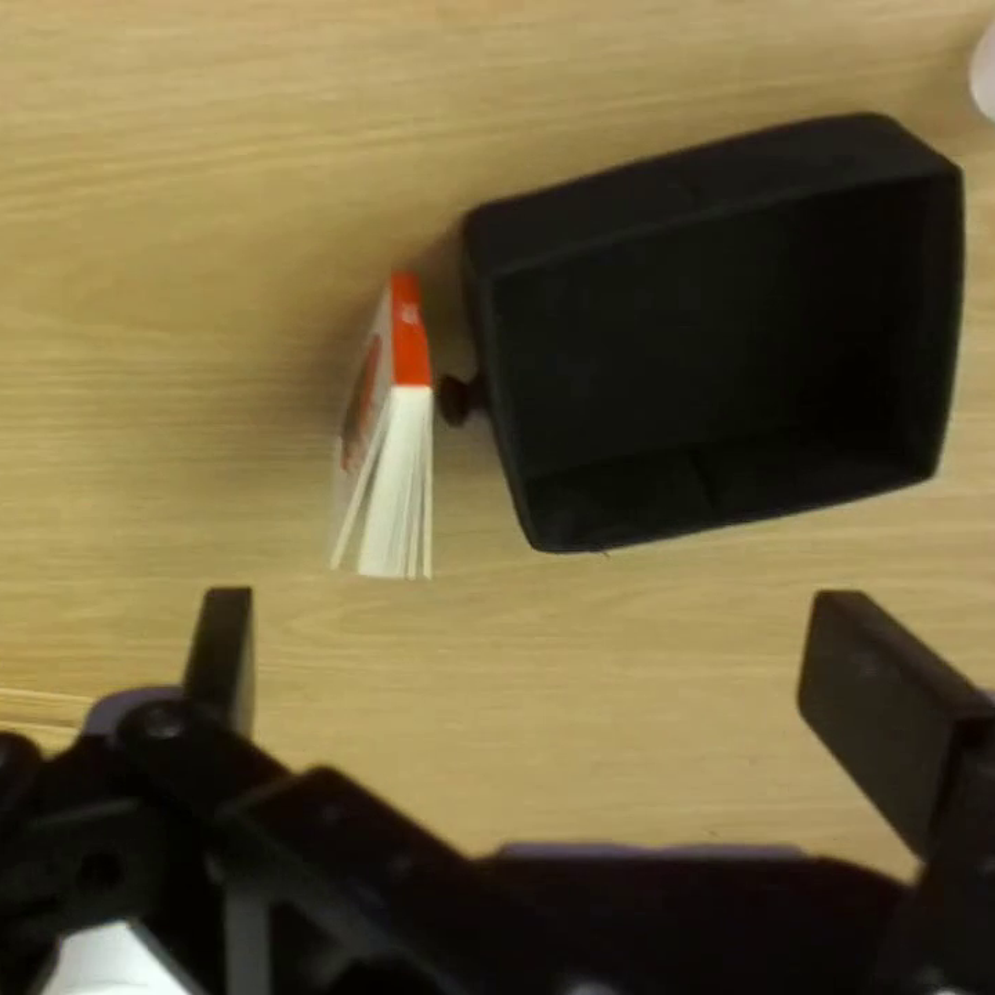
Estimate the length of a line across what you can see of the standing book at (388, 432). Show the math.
Actual span ≈ 12.9 cm
Edge pixels: (379, 578), (398, 272)
Apparent span = √((398 - 379)² + (578 - 272)²) = 307 px
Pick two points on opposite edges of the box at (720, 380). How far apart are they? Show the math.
Actual span ≈ 15.2 cm
Edge pixels: (670, 154), (752, 521)
Apparent span = √((752 - 670)² + (521 - 154)²) = 376 px
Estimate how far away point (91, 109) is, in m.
0.401
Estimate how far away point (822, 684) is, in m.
0.156
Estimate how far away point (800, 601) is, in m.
0.532
